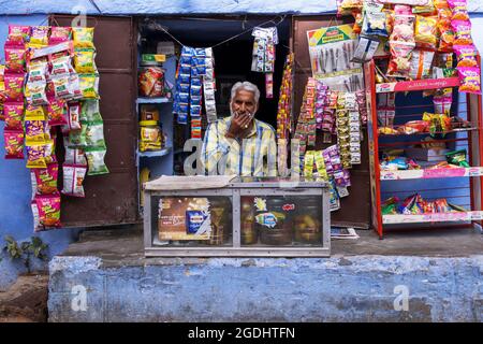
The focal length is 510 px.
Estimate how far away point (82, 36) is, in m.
4.281
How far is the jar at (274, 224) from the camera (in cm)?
363.1
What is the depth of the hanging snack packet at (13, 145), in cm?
428.1
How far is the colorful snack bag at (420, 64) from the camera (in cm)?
429.3
